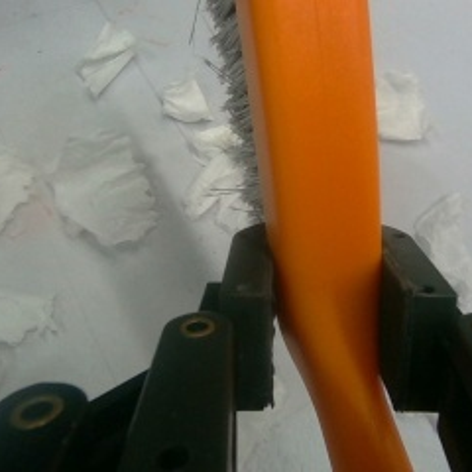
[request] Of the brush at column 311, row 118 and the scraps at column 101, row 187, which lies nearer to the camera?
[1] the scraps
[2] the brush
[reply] 2
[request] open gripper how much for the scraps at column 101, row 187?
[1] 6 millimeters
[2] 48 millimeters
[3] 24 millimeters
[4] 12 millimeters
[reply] 2
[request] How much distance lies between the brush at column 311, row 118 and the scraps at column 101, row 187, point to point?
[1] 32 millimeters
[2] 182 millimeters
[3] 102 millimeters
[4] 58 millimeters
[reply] 2
